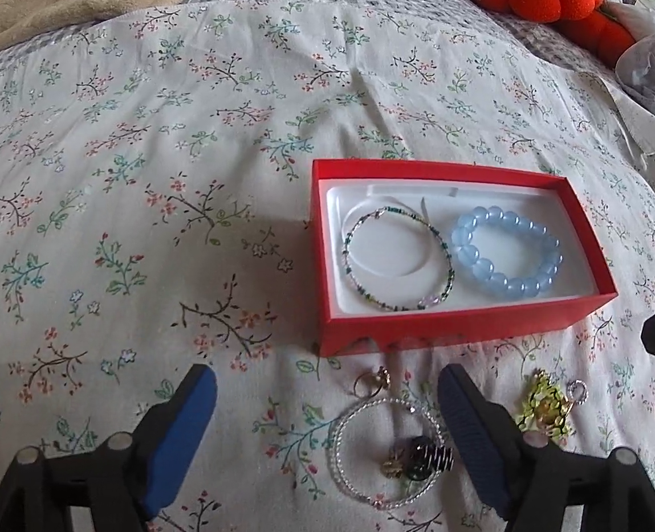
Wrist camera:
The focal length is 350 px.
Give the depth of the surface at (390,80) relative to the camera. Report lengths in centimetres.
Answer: 34.1 cm.
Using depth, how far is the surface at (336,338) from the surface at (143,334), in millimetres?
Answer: 105 mm.
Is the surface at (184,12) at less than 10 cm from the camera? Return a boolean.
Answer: False
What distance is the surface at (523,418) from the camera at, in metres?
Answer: 0.170 m.
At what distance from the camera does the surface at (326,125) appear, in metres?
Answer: 0.270 m.
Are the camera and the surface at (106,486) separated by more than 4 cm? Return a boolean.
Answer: True
